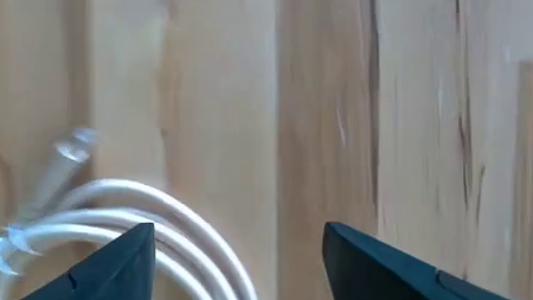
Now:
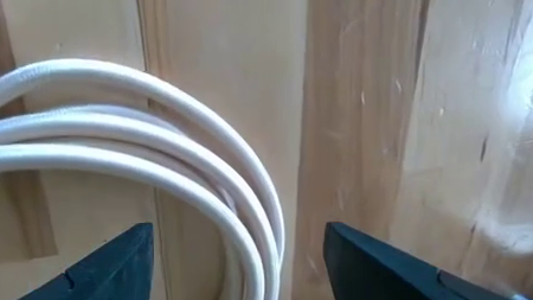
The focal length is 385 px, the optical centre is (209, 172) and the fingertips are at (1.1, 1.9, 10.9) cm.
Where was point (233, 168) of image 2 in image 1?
[218, 267]
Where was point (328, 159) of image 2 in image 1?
[308, 274]
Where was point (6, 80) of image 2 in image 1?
[81, 188]
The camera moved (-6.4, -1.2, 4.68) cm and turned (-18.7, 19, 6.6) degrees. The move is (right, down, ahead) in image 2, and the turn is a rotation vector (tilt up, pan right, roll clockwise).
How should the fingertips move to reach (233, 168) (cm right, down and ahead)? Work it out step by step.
Same point in image 1: (218, 267)
Lens distortion: small
Corrected for the turn = (218, 267) rotated by (18.7, -19, -6.6) degrees = (91, 146)
Shift in x = 91 − 233 = -142 px
Pixels from centre = 91 − 209 = -118 px
Depth = (focal length × move right − pixels from centre × move ahead) ÷ shift = (385 × (-6.4) − (-118) × 4.68) ÷ (-142) = (-2464 − (-552.24)) ÷ (-142) = -1911.76 ÷ (-142) = 13.5 cm
Right of the camera = (x − centre x) × depth ÷ focal length = (233 − 209) × 13.5 ÷ 385 = 0.8 cm
Down from the camera = (y − centre y) × depth ÷ focal length = (168 − 172) × 13.5 ÷ 385 = -0.1 cm
From the fingertips = (right, down, depth) − fingertips = (0.8, -0.1, 13.5) − (1.1, 1.9, 10.9) = (-0.3, -2.0, 2.6) cm
Is that point where the fingertips would close? no
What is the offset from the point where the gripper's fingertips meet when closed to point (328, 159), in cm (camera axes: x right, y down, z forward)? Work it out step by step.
Same point in image 1: (308, 274)
Lens distortion: small
Corrected for the turn = (308, 274) rotated by (18.7, -19, -6.6) degrees = (180, 140)
Shift in x = 180 − 328 = -148 px
Pixels from centre = 180 − 209 = -29 px
Depth = (focal length × move right − pixels from centre × move ahead) ÷ shift = (385 × (-6.4) − (-29) × 4.68) ÷ (-148) = (-2464 − (-135.72)) ÷ (-148) = -2328.28 ÷ (-148) = 15.7 cm
Right of the camera = (x − centre x) × depth ÷ focal length = (328 − 209) × 15.7 ÷ 385 = 4.9 cm
Down from the camera = (y − centre y) × depth ÷ focal length = (159 − 172) × 15.7 ÷ 385 = -0.5 cm
From the fingertips = (right, down, depth) − fingertips = (4.9, -0.5, 15.7) − (1.1, 1.9, 10.9) = (3.8, -2.4, 4.8) cm
Is that point where the fingertips would close? no
